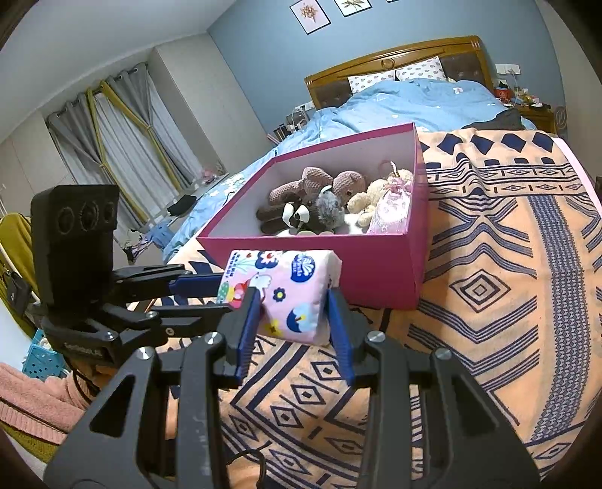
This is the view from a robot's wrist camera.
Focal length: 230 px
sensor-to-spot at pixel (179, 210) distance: 2.20 m
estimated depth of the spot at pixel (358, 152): 0.36 m
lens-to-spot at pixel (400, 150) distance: 0.32 m
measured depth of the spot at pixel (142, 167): 2.11 m
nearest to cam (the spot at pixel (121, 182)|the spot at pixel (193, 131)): the spot at pixel (121, 182)
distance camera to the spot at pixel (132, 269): 0.17 m
